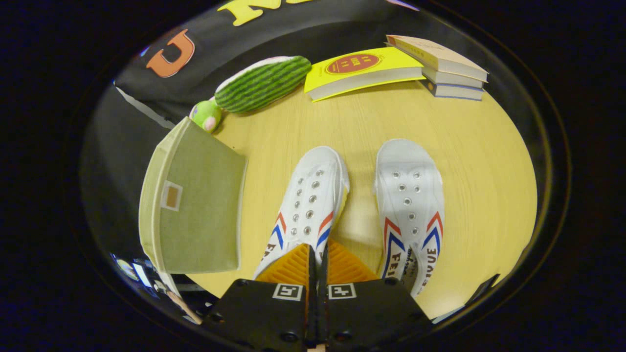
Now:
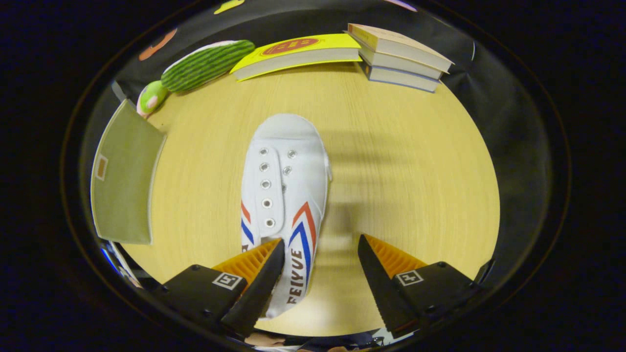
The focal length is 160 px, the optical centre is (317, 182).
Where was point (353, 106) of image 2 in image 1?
[436, 125]
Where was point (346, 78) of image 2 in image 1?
[417, 96]
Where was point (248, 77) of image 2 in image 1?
[324, 97]
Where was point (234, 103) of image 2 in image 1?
[324, 124]
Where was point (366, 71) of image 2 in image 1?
[430, 88]
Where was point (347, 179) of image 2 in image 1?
[452, 190]
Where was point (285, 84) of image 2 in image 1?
[369, 104]
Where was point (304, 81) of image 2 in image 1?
[385, 101]
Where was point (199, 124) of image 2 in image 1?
[289, 146]
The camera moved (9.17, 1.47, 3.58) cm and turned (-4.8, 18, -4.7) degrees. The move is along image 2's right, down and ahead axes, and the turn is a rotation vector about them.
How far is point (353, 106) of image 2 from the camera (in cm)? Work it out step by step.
Same point in image 1: (436, 125)
Lens distortion: too large to triangulate
Depth ≈ 21.9 cm
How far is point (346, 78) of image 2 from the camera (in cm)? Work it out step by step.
Same point in image 1: (417, 96)
Lens distortion: too large to triangulate
Depth ≈ 25.0 cm
